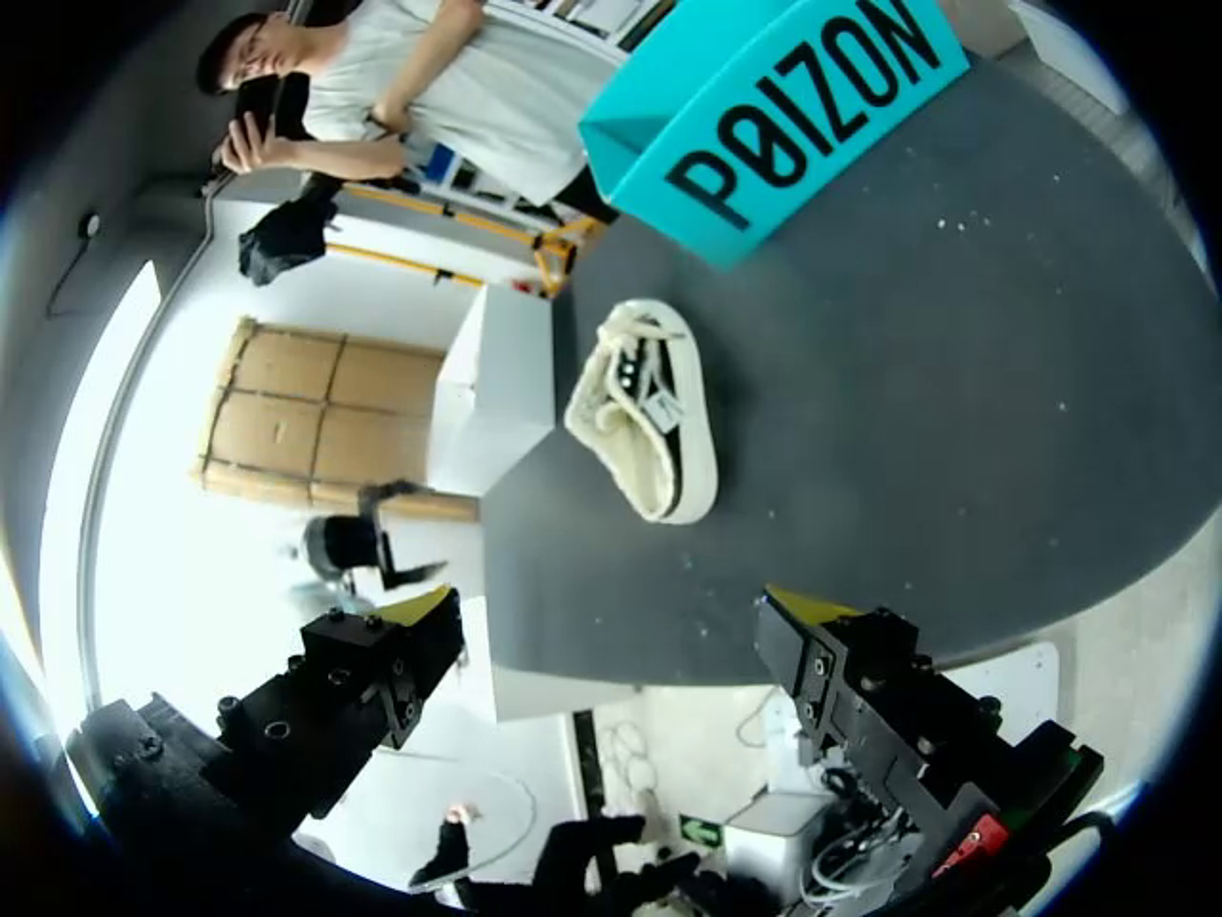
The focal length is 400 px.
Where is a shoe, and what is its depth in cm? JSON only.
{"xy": [638, 415], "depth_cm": 34.2}
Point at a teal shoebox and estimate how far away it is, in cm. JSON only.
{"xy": [722, 115], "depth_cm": 22.4}
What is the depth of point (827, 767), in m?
0.63
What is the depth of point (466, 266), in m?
2.12
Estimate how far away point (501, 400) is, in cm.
61.5
